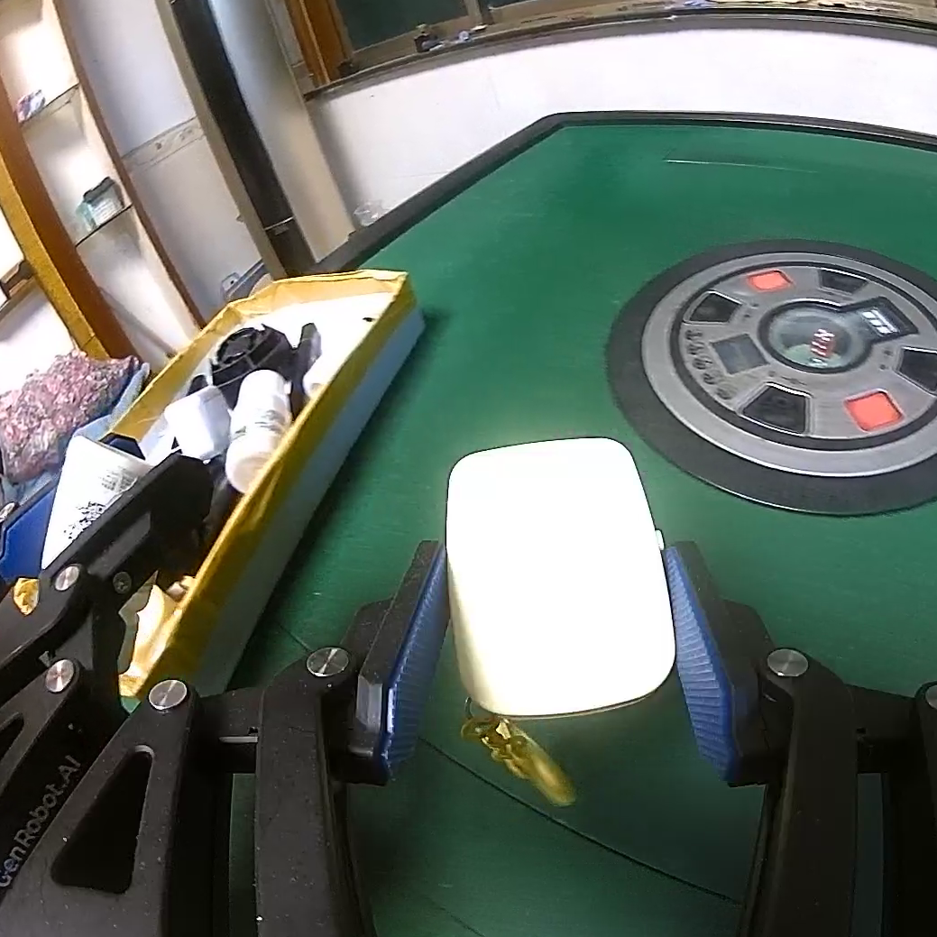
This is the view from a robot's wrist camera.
Across the image, toward the bottle, which way does the cream rounded case seen at (556, 573) need to go? Left or right? Answer in JSON. Answer: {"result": "left"}
Which way, left or right, should the box seen at (330, 383) be dragged across the image to reach the cream rounded case seen at (556, 573)? Answer in JSON. Answer: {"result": "right"}
Which is true of the cream rounded case seen at (556, 573) compared with the box seen at (330, 383): it is farther from the camera, or it is closer to the camera? Answer in JSON. Answer: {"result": "closer"}
If the robot picked up the round grey console, would it need to carry it left or right to reach the bottle? Answer in JSON. Answer: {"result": "left"}
hey, quick one: if someone slid the cream rounded case seen at (556, 573) over to the round grey console, would it be getting closer to the camera or farther from it? Answer in JSON. Answer: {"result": "farther"}
Would you say the cream rounded case seen at (556, 573) is wider than 5.7 cm? Answer in JSON. Answer: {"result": false}
If the robot picked up the cream rounded case seen at (556, 573), which way would it have to carry it in the image to reach the box seen at (330, 383), down or up? Answer in JSON. Answer: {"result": "up"}
